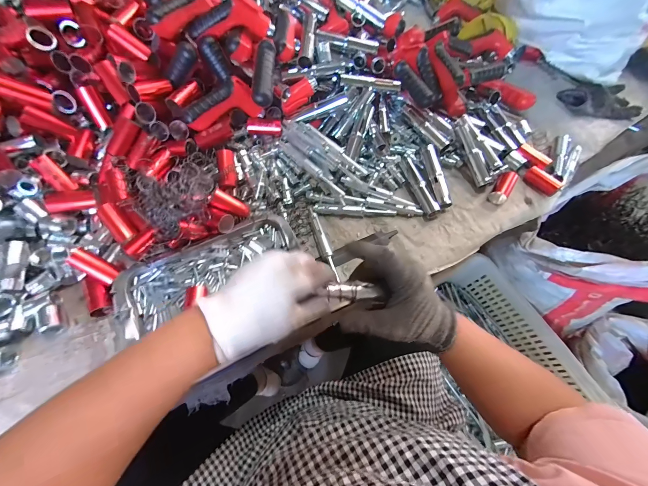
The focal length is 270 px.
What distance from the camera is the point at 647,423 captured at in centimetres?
69.4

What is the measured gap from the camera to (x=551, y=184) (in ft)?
1.73

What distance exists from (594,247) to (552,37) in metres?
0.55

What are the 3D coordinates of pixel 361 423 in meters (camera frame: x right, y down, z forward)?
(0.044, 0.211, 0.321)

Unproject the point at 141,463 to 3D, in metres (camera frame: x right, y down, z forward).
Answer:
(-0.321, 0.388, 0.482)

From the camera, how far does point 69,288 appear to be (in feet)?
1.39

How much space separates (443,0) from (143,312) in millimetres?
1123

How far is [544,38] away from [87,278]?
1.14 metres

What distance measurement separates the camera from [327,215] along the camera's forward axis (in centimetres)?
49.7

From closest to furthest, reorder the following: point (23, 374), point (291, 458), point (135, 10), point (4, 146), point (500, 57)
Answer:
point (291, 458) → point (23, 374) → point (4, 146) → point (135, 10) → point (500, 57)

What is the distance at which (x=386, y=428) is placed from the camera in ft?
1.00

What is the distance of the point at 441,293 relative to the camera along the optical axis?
38.15 inches

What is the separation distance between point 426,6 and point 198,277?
1.05 metres

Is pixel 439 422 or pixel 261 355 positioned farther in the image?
pixel 439 422

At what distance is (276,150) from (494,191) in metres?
0.42

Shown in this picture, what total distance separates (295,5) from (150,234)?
526mm

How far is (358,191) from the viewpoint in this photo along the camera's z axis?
20.13 inches

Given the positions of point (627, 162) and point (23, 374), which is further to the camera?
point (627, 162)

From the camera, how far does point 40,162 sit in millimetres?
418

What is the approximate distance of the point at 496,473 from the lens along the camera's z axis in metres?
0.21

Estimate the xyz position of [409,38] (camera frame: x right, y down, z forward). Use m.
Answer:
(0.181, -0.435, 0.581)

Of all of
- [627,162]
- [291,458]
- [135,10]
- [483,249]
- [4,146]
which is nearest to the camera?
[291,458]

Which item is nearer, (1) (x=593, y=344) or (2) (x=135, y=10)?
(2) (x=135, y=10)
